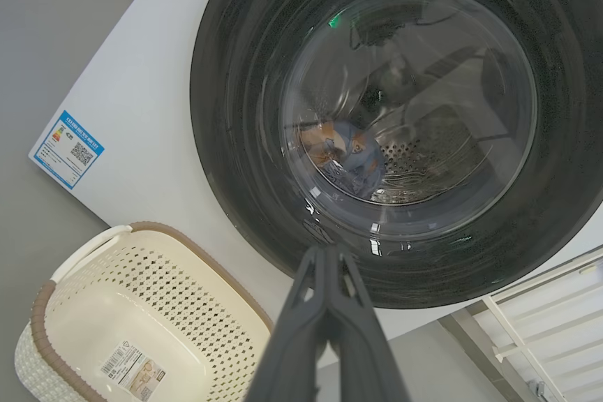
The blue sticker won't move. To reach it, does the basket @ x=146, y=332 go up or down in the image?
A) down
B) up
B
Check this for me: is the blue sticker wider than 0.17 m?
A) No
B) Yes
A
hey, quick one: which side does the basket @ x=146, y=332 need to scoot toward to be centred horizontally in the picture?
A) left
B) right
B
